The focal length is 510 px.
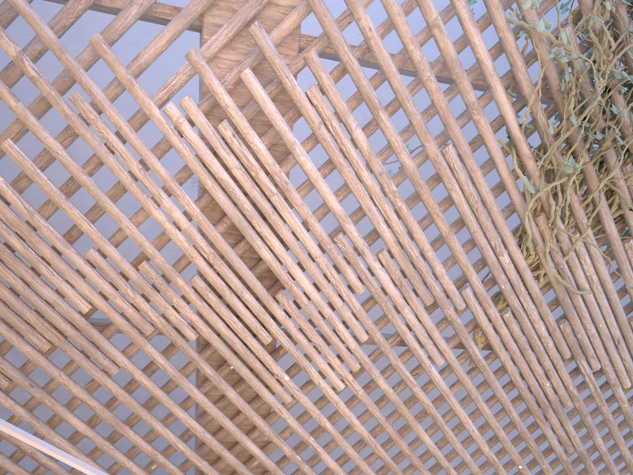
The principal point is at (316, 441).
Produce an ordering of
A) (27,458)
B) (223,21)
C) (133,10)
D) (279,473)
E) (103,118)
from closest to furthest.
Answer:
(133,10)
(223,21)
(279,473)
(103,118)
(27,458)

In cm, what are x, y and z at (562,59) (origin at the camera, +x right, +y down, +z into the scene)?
(65, -101, 135)

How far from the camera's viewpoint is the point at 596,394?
1.98 m

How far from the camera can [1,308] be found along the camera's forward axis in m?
1.34

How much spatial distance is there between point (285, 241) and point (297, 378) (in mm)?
1775

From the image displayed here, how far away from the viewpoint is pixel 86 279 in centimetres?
280

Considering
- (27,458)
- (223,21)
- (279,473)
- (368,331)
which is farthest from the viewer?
(27,458)

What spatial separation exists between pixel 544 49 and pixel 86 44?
210 cm

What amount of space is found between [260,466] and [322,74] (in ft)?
3.87

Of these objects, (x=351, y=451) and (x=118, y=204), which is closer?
(x=351, y=451)

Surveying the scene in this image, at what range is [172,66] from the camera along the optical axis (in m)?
2.45

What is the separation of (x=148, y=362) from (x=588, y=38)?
8.12ft

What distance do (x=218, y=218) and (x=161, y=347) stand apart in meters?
1.68

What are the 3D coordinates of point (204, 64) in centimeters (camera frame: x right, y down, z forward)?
(-27, -91, 123)

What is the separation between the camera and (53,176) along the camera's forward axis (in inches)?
101

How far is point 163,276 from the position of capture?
57.5 inches

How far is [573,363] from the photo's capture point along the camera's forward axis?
3461 millimetres

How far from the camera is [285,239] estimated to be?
145 cm

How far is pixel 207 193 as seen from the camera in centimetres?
140

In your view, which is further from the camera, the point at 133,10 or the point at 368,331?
the point at 368,331

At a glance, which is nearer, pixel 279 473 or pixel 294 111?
pixel 294 111

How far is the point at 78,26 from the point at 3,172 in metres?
0.76

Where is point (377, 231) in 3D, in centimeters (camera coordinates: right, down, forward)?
(18, -63, 152)
